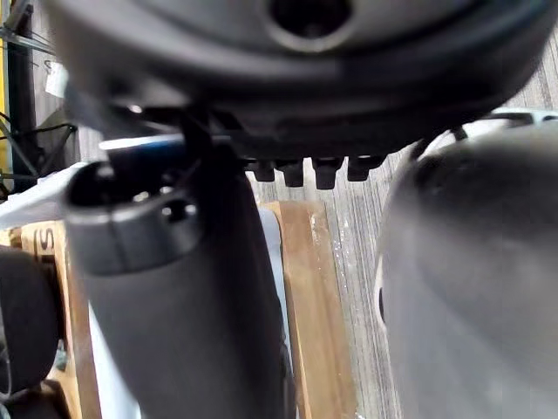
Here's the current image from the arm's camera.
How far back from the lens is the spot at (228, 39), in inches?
1.6 in
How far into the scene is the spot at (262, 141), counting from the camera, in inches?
2.3 in
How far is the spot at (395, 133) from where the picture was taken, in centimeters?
6.1 cm
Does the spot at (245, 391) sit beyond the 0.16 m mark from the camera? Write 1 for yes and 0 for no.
0
